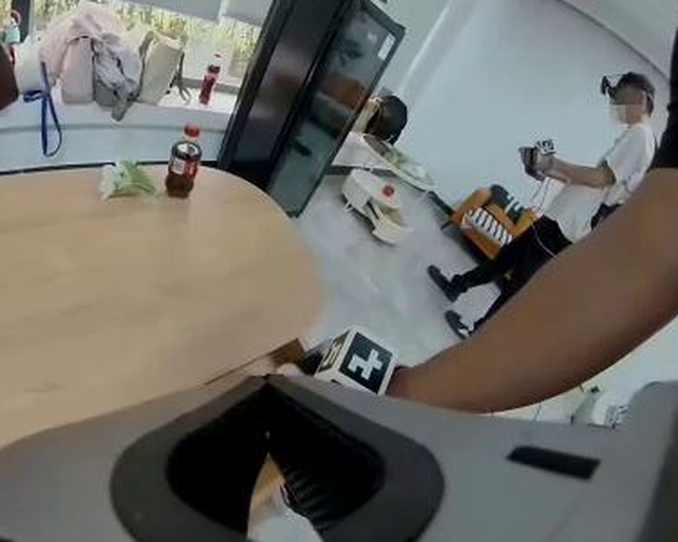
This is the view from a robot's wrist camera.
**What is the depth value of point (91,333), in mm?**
260 mm

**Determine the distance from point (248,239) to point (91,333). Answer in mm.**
350 mm

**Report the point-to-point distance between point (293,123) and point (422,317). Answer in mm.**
1246 mm

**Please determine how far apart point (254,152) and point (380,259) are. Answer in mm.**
1029 mm

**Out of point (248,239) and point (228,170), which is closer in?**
point (248,239)

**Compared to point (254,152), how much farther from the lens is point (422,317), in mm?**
624 mm

